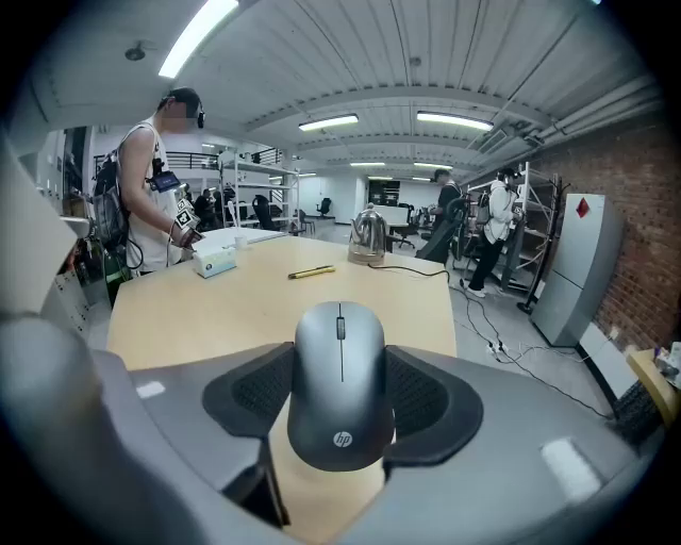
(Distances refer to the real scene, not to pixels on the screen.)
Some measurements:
(1) Please compute the straight-line distance between point (306, 180) and point (402, 369). Roughly is fine. Use a full sentence.
Solution: Point (306, 180) and point (402, 369) are 6.4m apart.
(2) At what distance from the camera does point (306, 180) appear? Roughly is fine. Use a full sentence.
Solution: From where the picture was taken, point (306, 180) is about 5.4m away.
(3) Which would the camera see as farther away: point (367, 144) or the dark grey computer mouse at (342, 397)? Use a full sentence.
Solution: Of point (367, 144) and the dark grey computer mouse at (342, 397), the one with the larger depth is point (367, 144).
(4) which one is more distant point (287, 191) or point (289, 281)
Use a full sentence.
Solution: Depth comparison of point (287, 191) and point (289, 281): the farther is point (287, 191).
(5) From where this photo was taken, how far away is point (419, 323)? Roughly is fine. Use a full sentence.
Solution: In this image, the depth of point (419, 323) is roughly 0.3m.
